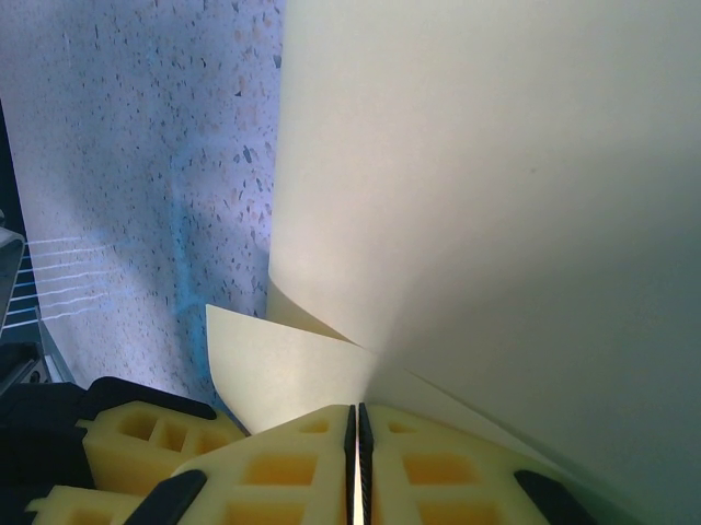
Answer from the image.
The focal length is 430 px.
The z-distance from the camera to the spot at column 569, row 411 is 2.5 inches.
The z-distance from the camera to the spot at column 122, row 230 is 8.5 inches.
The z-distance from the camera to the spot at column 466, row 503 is 2.2 inches.
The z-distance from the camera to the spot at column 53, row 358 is 21.7 inches.
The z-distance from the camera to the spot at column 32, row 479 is 4.7 inches.
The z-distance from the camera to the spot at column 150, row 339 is 8.4 inches.
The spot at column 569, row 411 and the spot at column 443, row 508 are 0.9 inches apart.
